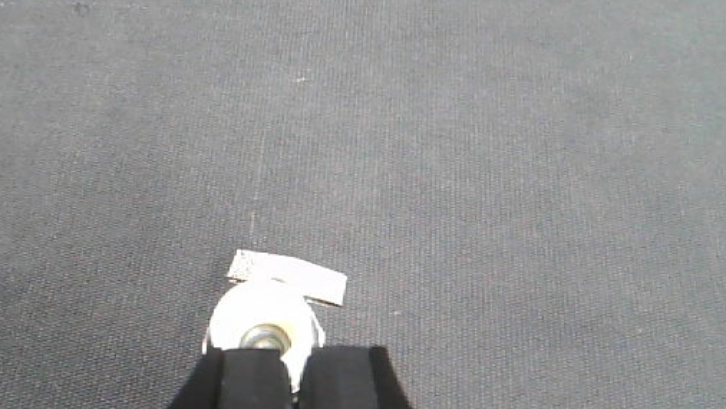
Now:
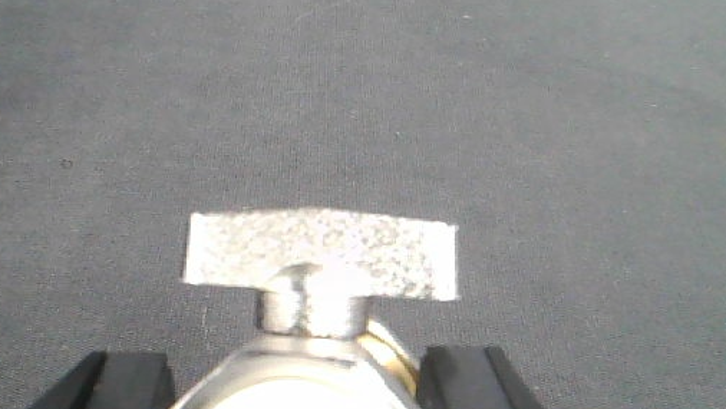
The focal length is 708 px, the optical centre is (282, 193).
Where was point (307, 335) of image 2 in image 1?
moved
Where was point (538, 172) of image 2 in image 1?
[669, 38]
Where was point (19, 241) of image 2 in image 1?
[33, 116]
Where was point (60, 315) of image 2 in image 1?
[86, 215]
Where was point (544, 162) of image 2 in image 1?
[677, 23]
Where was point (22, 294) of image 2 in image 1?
[41, 187]
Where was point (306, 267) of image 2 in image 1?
moved
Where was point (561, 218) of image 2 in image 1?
[691, 105]
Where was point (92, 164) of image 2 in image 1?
[114, 10]
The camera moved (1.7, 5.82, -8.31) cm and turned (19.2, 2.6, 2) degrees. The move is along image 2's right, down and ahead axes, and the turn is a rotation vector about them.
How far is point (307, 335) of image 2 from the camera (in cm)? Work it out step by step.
Same point in image 1: it moved, so can't triangulate
Depth ≈ 10.7 cm
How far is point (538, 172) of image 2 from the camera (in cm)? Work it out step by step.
Same point in image 1: (669, 38)
Lens distortion: small
Corrected for the turn = (669, 38) rotated by (-19.2, -2.6, -2) degrees = (620, 267)
Disparity in y = 267 − 172 = 95 px
Pixels from centre = 267 − 193 = 74 px
Depth = (focal length × move down − pixels from centre × move ahead) ÷ disparity = (708 × 5.82 − 74 × (-8.31)) ÷ 95 = (4120.56 − (-614.94)) ÷ 95 = 4735.5 ÷ 95 = 49.8 cm
